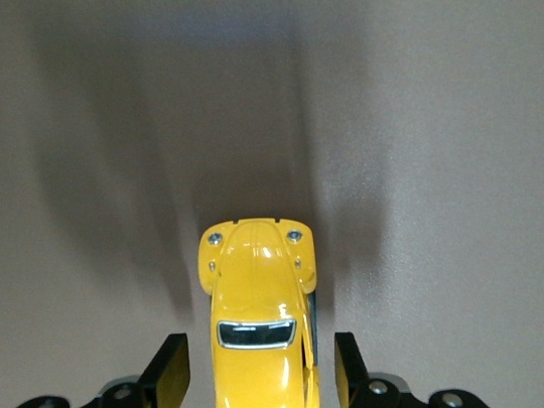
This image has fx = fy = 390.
Comparing how far the spot at (191, 297) and the car near (261, 345) are from the camera, the farther is the spot at (191, 297).
From where the picture was taken, the spot at (90, 25) is about 15.2 centimeters away.
Between the spot at (91, 162) and the spot at (246, 349), the one more in the foreground is the spot at (246, 349).
